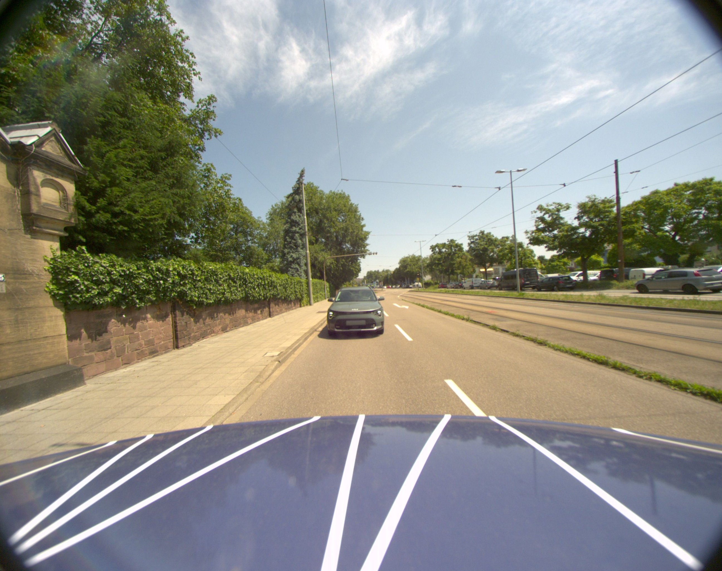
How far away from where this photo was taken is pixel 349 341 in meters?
7.79

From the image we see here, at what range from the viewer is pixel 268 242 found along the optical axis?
3244 cm

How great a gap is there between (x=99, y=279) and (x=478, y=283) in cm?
4657

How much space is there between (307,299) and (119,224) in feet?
56.4

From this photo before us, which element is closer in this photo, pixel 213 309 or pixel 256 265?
pixel 213 309

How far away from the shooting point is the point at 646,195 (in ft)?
124

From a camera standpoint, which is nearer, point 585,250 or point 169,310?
point 169,310

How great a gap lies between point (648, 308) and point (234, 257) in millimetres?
31157

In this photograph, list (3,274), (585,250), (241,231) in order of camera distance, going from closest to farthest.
(3,274) → (585,250) → (241,231)

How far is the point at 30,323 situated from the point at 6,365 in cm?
59

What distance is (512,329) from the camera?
26.1 ft

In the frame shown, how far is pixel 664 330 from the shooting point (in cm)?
662

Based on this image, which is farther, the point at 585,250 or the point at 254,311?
the point at 585,250

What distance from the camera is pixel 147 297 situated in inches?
222

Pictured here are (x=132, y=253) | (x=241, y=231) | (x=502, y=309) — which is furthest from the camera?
(x=241, y=231)

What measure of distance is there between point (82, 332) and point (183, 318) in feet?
7.83

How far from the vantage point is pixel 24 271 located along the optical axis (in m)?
3.68

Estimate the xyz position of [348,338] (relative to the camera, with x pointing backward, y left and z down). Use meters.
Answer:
(-8.27, 0.46, 1.63)

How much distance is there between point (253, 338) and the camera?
27.5 feet

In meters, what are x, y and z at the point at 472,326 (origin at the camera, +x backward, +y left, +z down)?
(-9.27, -4.03, 1.38)

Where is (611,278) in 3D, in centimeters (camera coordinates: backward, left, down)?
(-2336, -2299, -86)

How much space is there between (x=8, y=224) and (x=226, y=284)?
537 centimetres

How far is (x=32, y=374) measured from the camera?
368 cm
